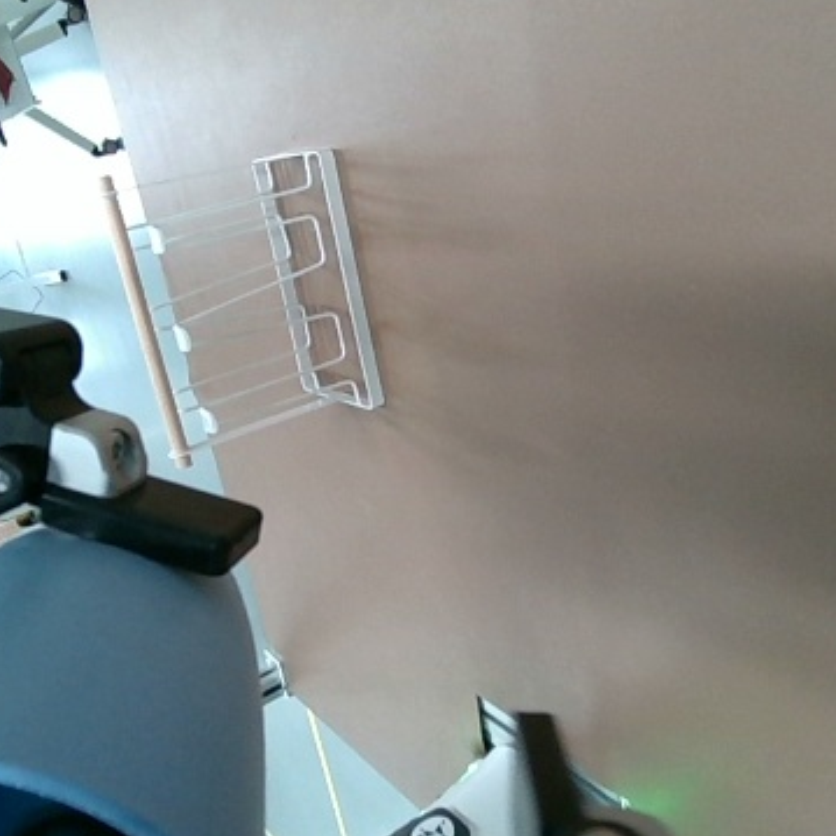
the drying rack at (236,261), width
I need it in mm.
190 mm, roughly.
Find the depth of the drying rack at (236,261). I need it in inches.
Roughly 38.9 in.
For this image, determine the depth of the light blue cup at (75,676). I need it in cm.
13.2 cm.
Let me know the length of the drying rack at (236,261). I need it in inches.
Best guess, 11.2 in.
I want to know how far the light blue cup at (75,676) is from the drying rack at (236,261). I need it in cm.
89.7 cm
